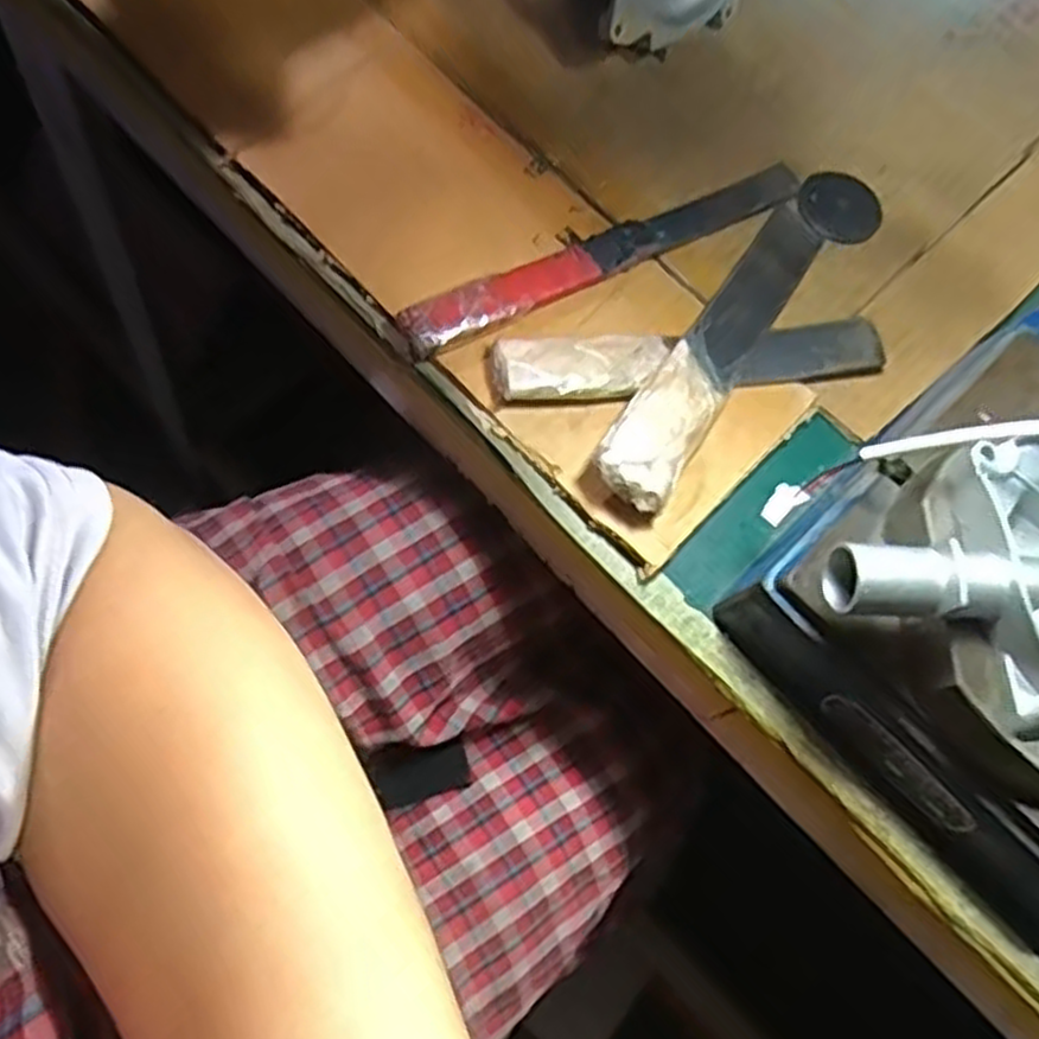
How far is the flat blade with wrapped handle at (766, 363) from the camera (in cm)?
40.6
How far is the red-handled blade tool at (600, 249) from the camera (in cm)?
42.7
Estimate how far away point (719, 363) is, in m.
0.393
